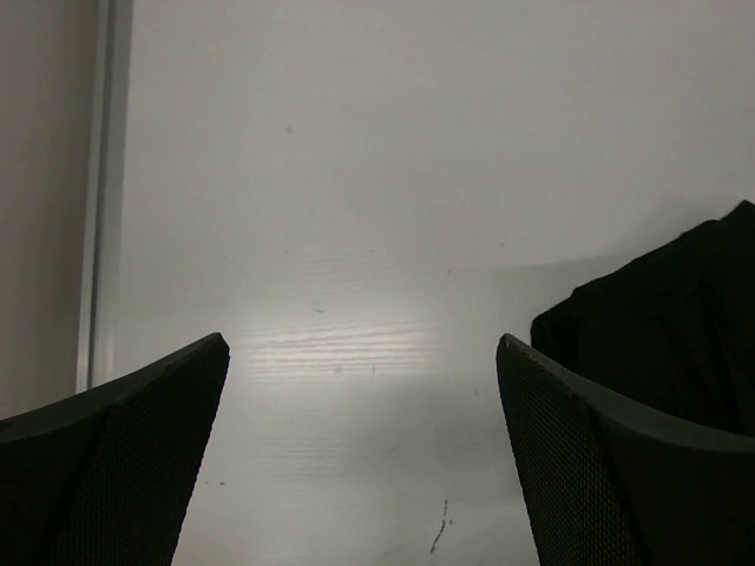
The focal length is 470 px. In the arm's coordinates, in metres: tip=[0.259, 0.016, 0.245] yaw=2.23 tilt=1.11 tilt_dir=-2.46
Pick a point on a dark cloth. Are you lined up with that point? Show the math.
Dark cloth: pixel (658, 330)
Where the gripper would land, going straight down: (382, 374)
Gap right in the image ≈ 0.215 m
Gap up in the image ≈ 0.033 m
Image right, in the arm's axes = (cos(yaw), sin(yaw)) = (cos(2.23), sin(2.23)) = (-0.612, 0.790)
Image up, in the arm's axes = (-sin(yaw), cos(yaw)) = (-0.790, -0.612)
Move = gap right × image right + gap up × image up = 0.215 × (-0.612, 0.790) + 0.033 × (-0.790, -0.612) = (-0.158, 0.150) m
New position = tip + move = (0.259, 0.016) + (-0.158, 0.150) = (0.101, 0.166) m
Length of the move = √((-0.158)² + 0.150²) = 0.218 m
Lined up (within 0.02 m)? 0.218 ≥ 0.02, so no
